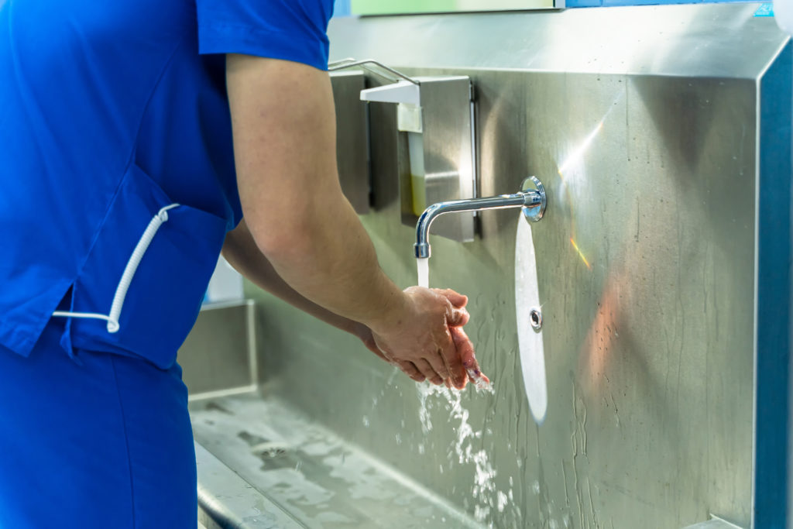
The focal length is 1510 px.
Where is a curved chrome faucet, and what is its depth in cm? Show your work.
Pixel: (500, 201)
Endpoints: (417, 230), (545, 192)
Span in pixels = sqrt((545 - 417)^2 + (230 - 192)^2) = 134 px
Actual span: about 18.9 cm
Distance from the camera = focal length * actual span / span in pixels = 1510 * 18.9 / 134 = 213.0 cm
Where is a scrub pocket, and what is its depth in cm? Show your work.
Pixel: (152, 277)
Endpoints: (114, 352), (173, 201)
Span in pixels = sqrt((173 - 114)^2 + (352 - 201)^2) = 162 px
Actual span: about 19.3 cm
Distance from the camera = focal length * actual span / span in pixels = 1510 * 19.3 / 162 = 179.9 cm
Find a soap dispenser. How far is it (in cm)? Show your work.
Pixel: (435, 145)
Endpoints: (423, 77), (453, 238)
Span in pixels = sqrt((453 - 423)^2 + (238 - 77)^2) = 164 px
Actual span: about 24.7 cm
Distance from the camera = focal length * actual span / span in pixels = 1510 * 24.7 / 164 = 227.4 cm
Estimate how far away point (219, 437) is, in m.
2.925
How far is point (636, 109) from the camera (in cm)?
191.8
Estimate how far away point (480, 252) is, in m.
2.310
